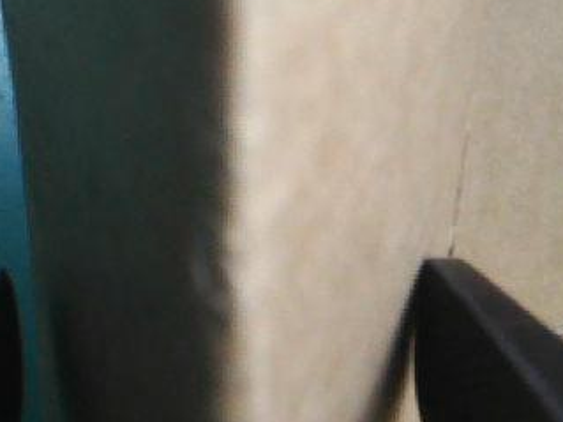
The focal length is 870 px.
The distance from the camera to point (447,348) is 11 cm.
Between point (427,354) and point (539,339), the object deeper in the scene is point (427,354).
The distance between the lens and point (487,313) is 10 cm.
